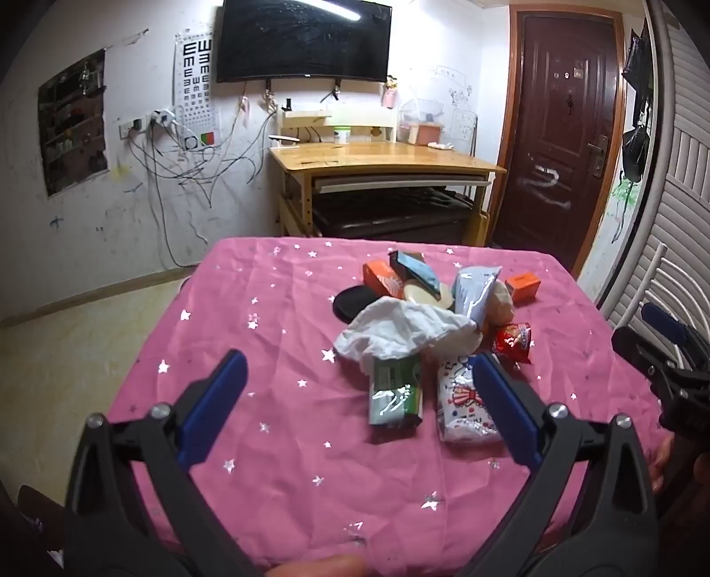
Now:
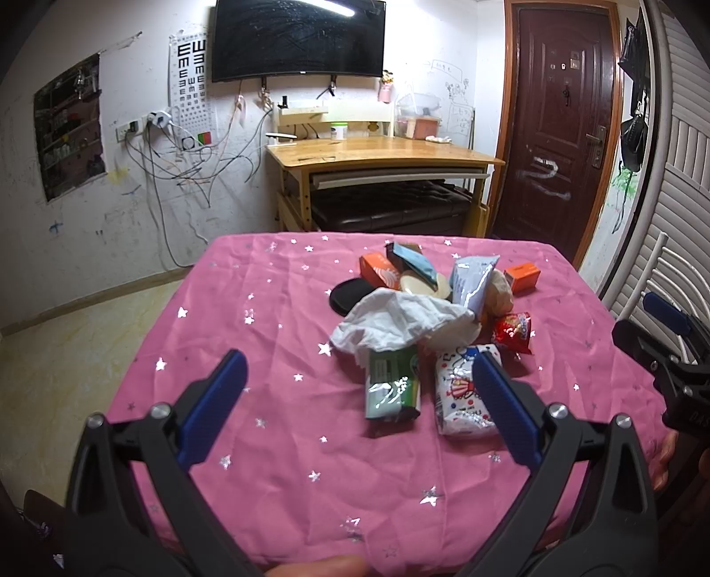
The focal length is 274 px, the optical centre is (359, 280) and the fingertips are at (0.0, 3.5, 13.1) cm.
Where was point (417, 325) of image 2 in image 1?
[421, 334]
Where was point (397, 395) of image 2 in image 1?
[400, 402]
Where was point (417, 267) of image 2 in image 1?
[420, 276]
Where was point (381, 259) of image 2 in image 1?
[385, 267]
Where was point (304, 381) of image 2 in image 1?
[308, 386]
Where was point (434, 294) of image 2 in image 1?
[437, 304]
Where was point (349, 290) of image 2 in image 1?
[352, 296]
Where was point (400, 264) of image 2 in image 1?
[403, 272]
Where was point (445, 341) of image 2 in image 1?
[447, 350]
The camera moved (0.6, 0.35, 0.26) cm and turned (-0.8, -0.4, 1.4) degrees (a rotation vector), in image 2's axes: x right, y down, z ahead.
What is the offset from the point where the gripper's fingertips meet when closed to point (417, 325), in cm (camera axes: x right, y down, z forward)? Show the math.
Same point in image 1: (421, 334)
Lens distortion: small
Without the rotation = (421, 334) rotated by (0.8, 0.4, -1.4) degrees = (424, 329)
Parallax in x = 424 - 417 = 7 px, too small to triangulate
Depth by eye ~ 18.8 cm
Right of the camera = (x - centre x) * depth / focal length = (417 - 359) * 18.8 / 274 = 4.0 cm
Down from the camera = (y - centre y) * depth / focal length = (325 - 280) * 18.8 / 274 = 3.1 cm
Offset = (right, down, depth) - fingertips = (4.0, 3.1, 18.8) - (0.0, 3.5, 13.1) = (4.0, -0.4, 5.7) cm
If I closed now, would that point be between the fingertips? no
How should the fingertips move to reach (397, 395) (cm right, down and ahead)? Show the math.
Same point in image 1: (400, 402)
Lens distortion: small
Without the rotation = (400, 402) rotated by (0.8, 0.4, -1.4) degrees = (405, 397)
Parallax in x = 405 - 397 = 8 px, too small to triangulate
Depth by eye ~ 17.3 cm
Right of the camera ~ 2.6 cm
Down from the camera ~ 7.8 cm
Offset = (right, down, depth) - fingertips = (2.6, 7.8, 17.3) - (0.0, 3.5, 13.1) = (2.6, 4.3, 4.2) cm
If I closed now, would that point be between the fingertips? no
